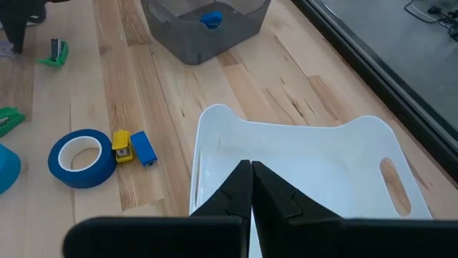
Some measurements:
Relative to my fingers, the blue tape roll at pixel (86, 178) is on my left.
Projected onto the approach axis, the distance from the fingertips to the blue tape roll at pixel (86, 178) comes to 4.2 inches.
